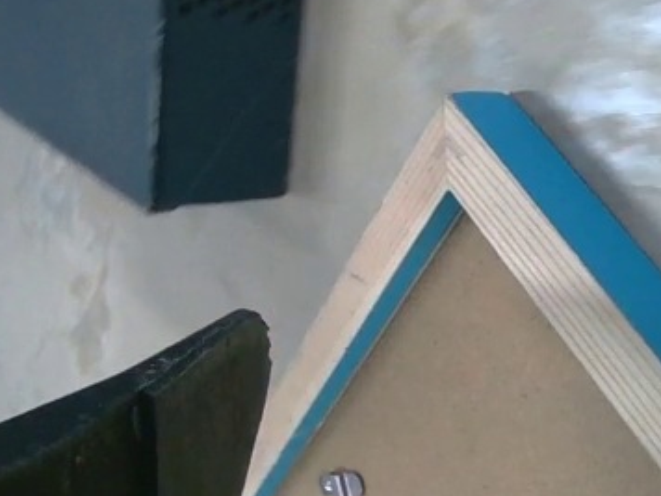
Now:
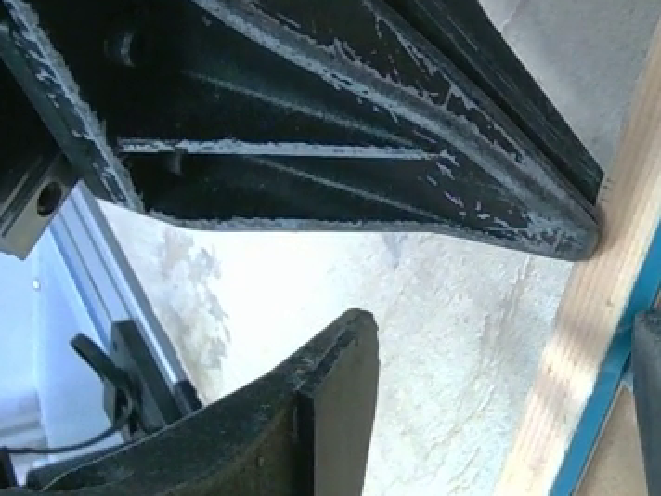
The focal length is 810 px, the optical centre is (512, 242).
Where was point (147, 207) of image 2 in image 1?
moved
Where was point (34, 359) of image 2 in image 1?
out of view
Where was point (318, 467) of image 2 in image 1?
on the gripper
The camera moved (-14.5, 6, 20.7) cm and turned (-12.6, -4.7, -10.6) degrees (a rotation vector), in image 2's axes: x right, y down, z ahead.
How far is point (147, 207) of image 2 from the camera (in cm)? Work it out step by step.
Same point in image 1: it moved, so can't triangulate
Estimated depth ≈ 13.9 cm
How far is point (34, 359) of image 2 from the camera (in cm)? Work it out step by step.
Same point in image 1: out of view, so can't triangulate
Estimated depth ≈ 66.4 cm
